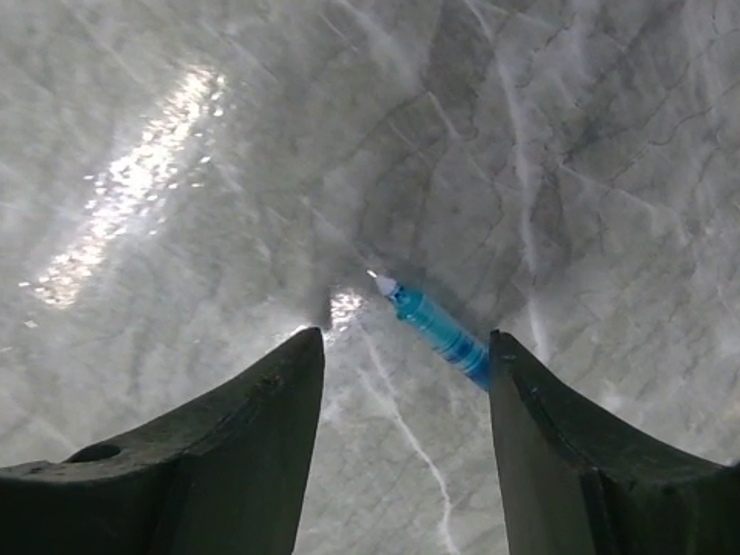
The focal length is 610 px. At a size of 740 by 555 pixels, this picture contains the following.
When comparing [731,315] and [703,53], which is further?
[731,315]

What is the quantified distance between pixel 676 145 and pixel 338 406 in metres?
0.110

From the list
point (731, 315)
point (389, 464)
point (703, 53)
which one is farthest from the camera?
point (389, 464)

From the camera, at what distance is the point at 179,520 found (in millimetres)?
67

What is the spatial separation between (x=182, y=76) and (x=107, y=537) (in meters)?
0.102

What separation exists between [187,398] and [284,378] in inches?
2.74

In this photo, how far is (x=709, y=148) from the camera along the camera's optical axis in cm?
13.4

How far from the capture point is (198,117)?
0.135 m

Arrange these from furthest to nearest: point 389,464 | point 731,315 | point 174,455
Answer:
1. point 389,464
2. point 731,315
3. point 174,455

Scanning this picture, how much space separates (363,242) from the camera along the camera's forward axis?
14.8 cm

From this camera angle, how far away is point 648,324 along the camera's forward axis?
0.513ft

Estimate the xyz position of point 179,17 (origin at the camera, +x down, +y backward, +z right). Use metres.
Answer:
(-0.053, -0.126, -0.039)

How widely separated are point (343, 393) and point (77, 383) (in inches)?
2.80

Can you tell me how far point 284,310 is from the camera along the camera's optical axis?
157 mm

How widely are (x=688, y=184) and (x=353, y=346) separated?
9.3 cm

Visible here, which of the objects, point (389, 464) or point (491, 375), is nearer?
point (491, 375)

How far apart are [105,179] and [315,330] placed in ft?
0.192

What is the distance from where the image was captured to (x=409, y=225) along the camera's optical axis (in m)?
0.145

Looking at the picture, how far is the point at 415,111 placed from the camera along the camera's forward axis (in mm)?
133

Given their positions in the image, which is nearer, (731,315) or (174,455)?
(174,455)

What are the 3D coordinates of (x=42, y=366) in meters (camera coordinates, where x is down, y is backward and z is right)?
(0.023, -0.168, -0.086)

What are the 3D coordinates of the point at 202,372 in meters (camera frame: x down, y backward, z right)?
(0.025, -0.167, -0.044)

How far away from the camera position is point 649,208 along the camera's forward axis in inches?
5.56
